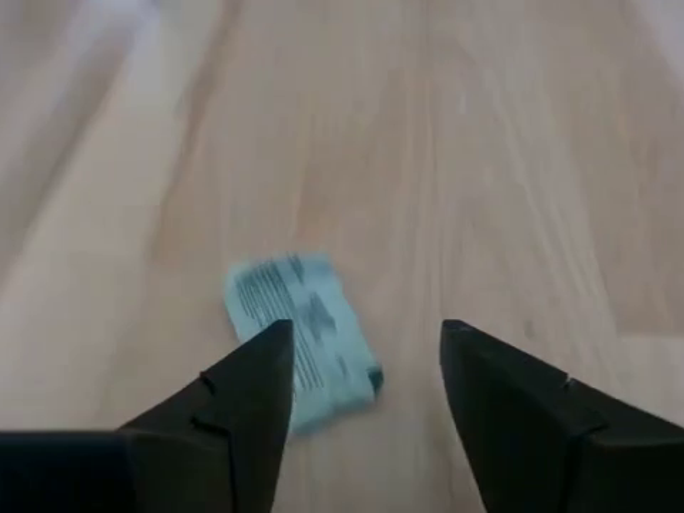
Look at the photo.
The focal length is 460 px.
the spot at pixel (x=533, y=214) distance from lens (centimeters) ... 15.6
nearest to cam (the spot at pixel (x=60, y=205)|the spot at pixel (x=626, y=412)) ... spot at pixel (x=626, y=412)
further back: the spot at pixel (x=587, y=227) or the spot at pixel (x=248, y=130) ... spot at pixel (x=248, y=130)
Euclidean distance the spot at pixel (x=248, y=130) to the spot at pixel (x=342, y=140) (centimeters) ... 3.9
